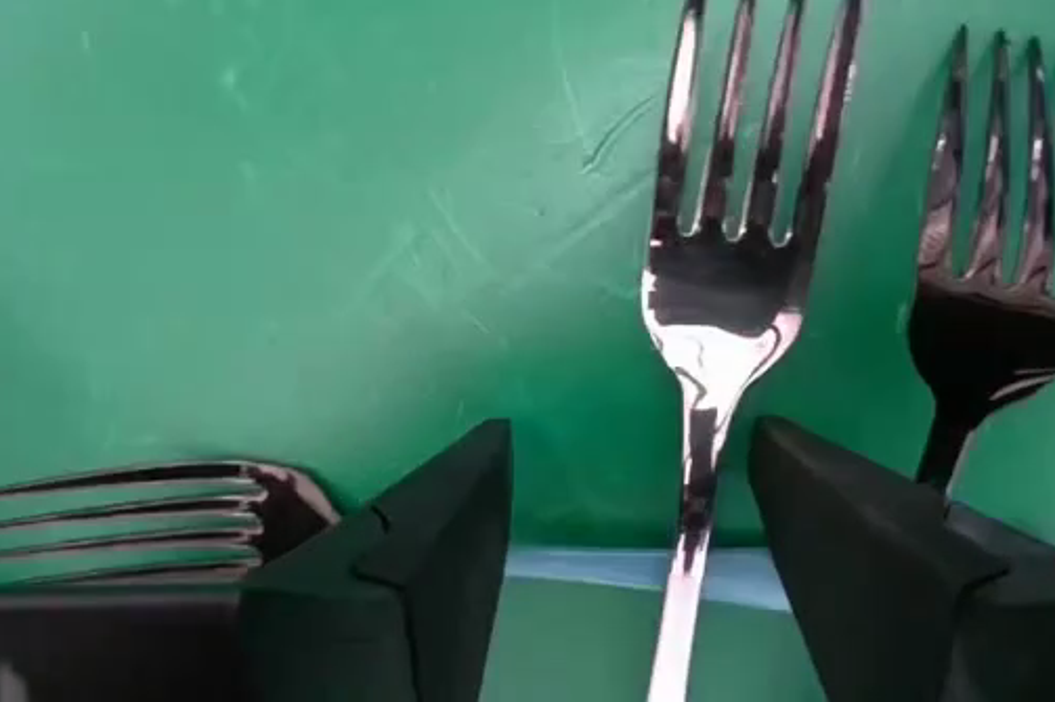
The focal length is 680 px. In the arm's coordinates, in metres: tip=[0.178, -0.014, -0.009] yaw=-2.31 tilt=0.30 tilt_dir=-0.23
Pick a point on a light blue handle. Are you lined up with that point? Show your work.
Light blue handle: at (567, 573)
Spot straight below the gripper: (635, 449)
Error right in the picture ≈ -0.011 m
Error up in the picture ≈ -0.019 m
Picture right, in the arm's axes = (cos(yaw), sin(yaw)) = (cos(-2.31), sin(-2.31)) = (-0.674, -0.739)
Picture up, in the arm's axes = (-sin(yaw), cos(yaw)) = (0.739, -0.674)
Move = error right * picture right + error up * picture up = -0.011 * (-0.674, -0.739) + (-0.019) * (0.739, -0.674) = (-0.007, 0.021) m
Goal = tip + move = (0.178, -0.014) + (-0.007, 0.021) = (0.171, 0.007) m
Distance to move = sqrt((-0.007)^2 + 0.021^2) = 0.022 m
Lined up (within 0.02 m)? 0.022 >= 0.02, so no
